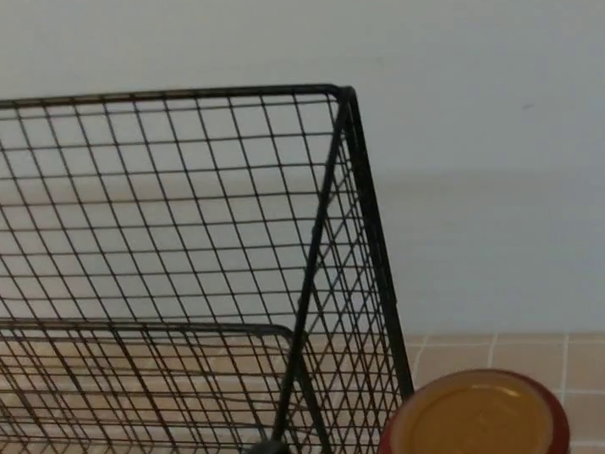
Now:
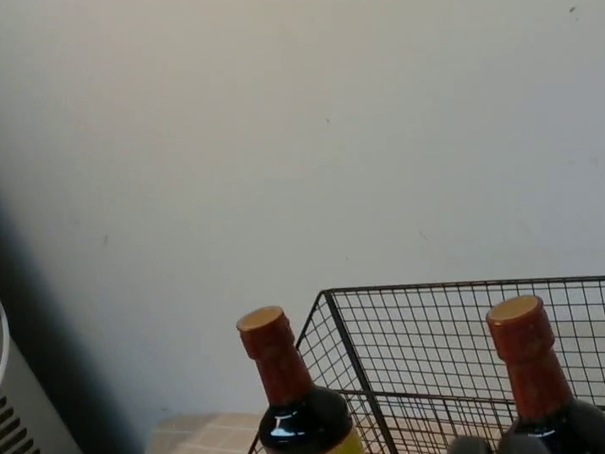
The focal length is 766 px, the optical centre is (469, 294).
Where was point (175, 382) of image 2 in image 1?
out of view
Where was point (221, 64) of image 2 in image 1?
out of view
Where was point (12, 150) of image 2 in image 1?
out of view
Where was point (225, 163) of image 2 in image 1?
out of view
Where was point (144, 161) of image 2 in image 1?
out of view
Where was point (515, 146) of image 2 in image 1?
out of view
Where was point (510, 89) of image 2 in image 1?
out of view
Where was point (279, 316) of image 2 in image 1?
out of view
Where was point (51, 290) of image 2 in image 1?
out of view
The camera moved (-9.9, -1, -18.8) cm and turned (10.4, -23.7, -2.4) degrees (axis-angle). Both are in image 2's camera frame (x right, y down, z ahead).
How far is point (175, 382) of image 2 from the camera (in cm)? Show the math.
Same point in image 1: out of view, so can't triangulate
Estimated depth: about 105.6 cm
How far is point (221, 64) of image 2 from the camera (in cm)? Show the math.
Same point in image 1: out of view, so can't triangulate
Estimated depth: about 72.3 cm
